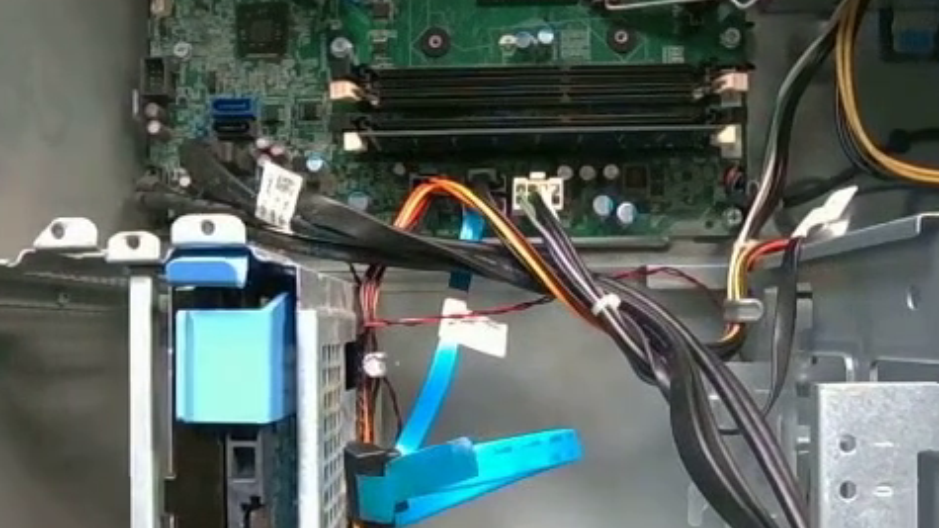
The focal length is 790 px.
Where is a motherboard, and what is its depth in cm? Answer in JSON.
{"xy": [382, 16], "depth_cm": 31.8}
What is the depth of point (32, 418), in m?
0.25
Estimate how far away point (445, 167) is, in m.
0.31
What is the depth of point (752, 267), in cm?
29.1
